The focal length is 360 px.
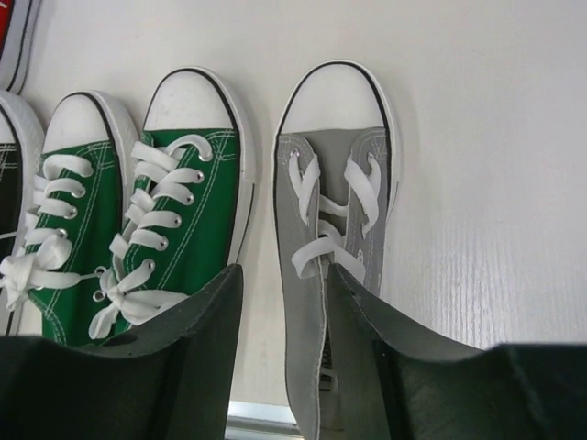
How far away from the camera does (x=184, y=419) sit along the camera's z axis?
68mm

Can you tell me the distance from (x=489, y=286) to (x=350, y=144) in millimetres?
132

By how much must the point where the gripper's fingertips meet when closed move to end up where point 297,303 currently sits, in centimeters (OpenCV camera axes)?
(0.6, 2.9, 6.8)

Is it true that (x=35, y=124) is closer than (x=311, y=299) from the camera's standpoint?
No

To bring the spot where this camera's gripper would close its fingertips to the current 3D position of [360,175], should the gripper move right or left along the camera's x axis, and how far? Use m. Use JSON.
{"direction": "right", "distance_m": 0.041}

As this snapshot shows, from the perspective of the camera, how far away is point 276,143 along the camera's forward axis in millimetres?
254

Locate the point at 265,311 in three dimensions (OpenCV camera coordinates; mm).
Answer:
(-21, 66, 270)

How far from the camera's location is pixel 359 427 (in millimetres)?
85

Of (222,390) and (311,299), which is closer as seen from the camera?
(222,390)

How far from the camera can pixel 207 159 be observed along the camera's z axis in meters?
0.253

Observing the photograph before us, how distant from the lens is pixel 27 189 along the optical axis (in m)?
0.308

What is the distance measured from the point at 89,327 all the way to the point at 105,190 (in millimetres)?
100

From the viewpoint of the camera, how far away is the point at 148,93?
12.57 inches

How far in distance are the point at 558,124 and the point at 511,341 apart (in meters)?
0.149

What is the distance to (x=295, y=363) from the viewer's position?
0.717ft

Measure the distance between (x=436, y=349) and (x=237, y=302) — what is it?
78 mm

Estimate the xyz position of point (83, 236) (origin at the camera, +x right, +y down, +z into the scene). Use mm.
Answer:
(-150, 10, 254)

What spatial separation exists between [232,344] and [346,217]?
10.7 cm

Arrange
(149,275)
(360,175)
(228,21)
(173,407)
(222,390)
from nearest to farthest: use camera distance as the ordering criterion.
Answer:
(173,407), (222,390), (360,175), (149,275), (228,21)

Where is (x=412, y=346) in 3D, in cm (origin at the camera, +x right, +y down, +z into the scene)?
(2.4, 2.5, 7.1)

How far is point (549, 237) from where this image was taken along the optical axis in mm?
233

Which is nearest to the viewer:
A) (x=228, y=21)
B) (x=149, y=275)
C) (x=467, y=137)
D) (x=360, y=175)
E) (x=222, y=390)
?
(x=222, y=390)

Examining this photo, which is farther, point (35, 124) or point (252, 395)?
point (35, 124)

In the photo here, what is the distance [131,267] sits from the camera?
0.712 feet

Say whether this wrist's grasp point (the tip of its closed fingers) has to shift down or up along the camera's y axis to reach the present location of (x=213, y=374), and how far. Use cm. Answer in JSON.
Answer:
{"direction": "down", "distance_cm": 1.8}

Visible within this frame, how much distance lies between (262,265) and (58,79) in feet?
0.910

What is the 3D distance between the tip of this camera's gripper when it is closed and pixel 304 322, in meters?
0.074
